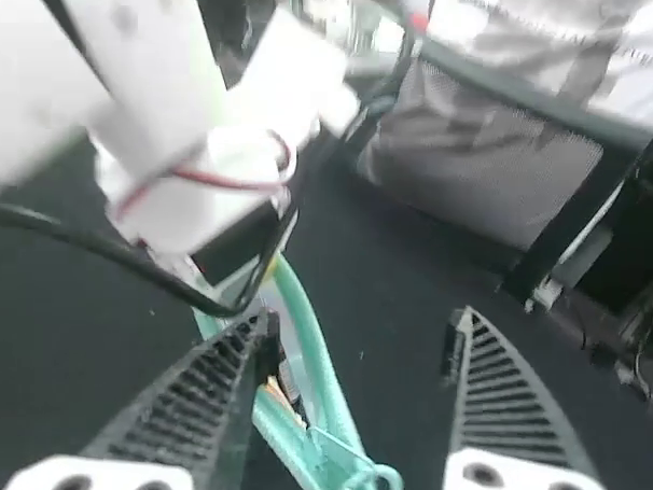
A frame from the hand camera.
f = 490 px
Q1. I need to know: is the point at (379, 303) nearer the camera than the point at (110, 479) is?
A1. No

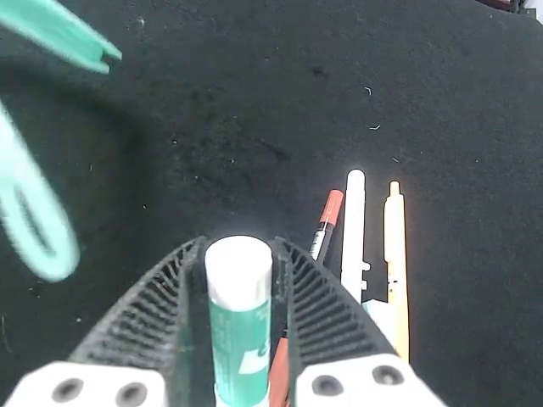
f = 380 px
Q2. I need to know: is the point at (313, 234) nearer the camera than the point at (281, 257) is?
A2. No

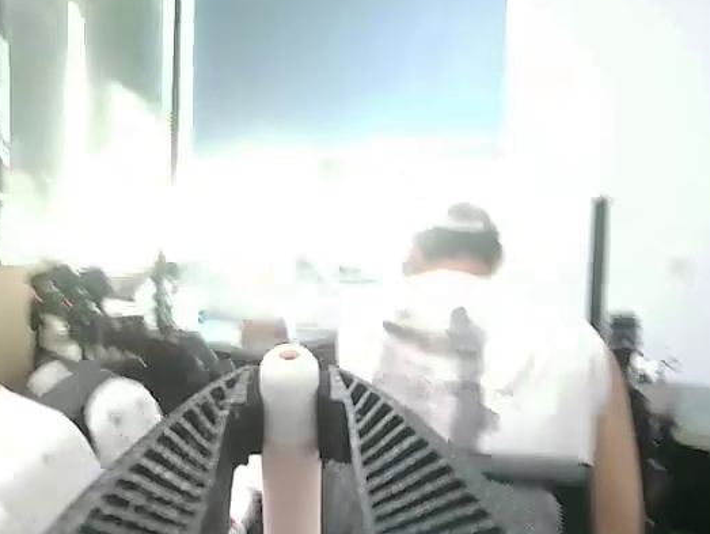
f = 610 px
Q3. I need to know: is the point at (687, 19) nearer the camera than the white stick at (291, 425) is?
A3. No

